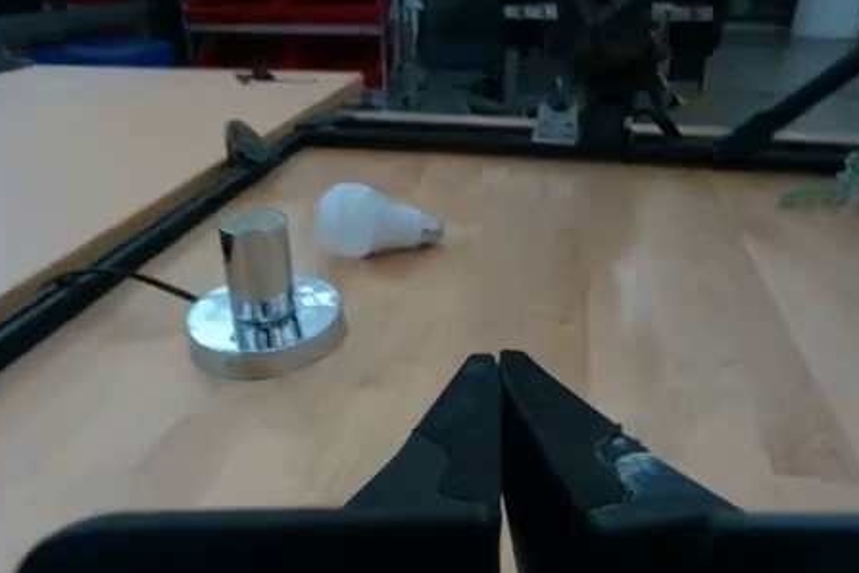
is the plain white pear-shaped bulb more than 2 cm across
yes
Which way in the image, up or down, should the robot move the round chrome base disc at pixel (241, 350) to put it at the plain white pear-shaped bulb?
up
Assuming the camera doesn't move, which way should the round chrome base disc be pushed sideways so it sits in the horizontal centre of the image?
right
